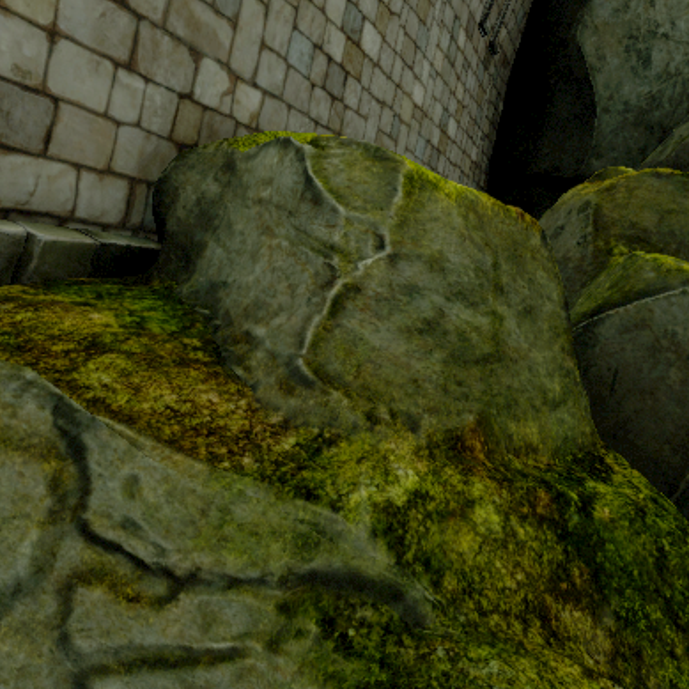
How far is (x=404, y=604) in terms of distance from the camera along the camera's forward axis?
5.50 ft

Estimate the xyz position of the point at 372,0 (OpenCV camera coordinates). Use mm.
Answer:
(332, -4051, 6181)

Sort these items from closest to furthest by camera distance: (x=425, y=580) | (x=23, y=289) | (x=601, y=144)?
(x=425, y=580) < (x=23, y=289) < (x=601, y=144)

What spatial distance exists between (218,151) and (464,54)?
7667 mm

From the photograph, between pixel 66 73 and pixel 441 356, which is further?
pixel 66 73

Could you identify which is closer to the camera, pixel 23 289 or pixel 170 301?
pixel 23 289

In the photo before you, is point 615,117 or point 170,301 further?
point 615,117

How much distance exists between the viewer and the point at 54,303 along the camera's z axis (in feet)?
8.55

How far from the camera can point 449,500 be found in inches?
76.6

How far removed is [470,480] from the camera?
204 cm

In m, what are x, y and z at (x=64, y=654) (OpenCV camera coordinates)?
(-0.78, 0.84, 1.70)

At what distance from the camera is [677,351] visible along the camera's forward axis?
3.19 meters

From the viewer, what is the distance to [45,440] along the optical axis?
1.84 metres

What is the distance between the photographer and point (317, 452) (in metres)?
1.97

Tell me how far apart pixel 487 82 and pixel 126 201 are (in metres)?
9.70

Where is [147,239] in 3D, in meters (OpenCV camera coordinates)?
(-1.46, -0.79, 4.13)

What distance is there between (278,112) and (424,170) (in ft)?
10.5

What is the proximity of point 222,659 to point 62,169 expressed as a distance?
2997 millimetres

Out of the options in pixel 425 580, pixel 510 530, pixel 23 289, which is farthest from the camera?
pixel 23 289

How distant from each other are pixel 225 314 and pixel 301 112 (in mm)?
3548

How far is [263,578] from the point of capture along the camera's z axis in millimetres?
1676

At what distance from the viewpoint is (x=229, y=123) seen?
4.63 metres

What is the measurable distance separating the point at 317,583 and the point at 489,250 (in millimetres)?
1576
